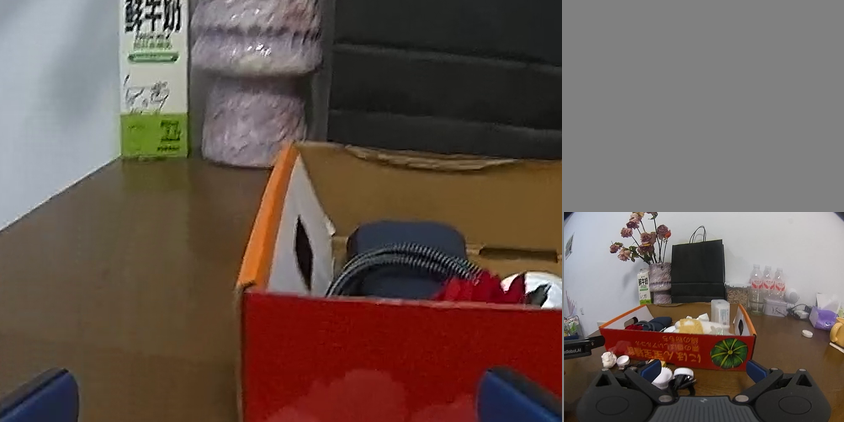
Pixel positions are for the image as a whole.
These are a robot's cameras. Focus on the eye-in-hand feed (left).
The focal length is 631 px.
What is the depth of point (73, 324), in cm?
32.5
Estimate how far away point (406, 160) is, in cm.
41.3
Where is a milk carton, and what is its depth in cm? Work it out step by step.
Location: (156, 50)
Endpoints: (120, 50), (189, 50)
Size in pixels = 189 − 120 = 69 px
Physical size ≈ 7.3 cm
Depth = focal length × physical size ÷ size in pixels = 631 × 7.3 ÷ 69 = 66.8 cm
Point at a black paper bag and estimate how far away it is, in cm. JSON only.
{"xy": [466, 8], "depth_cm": 56.4}
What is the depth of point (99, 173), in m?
0.610
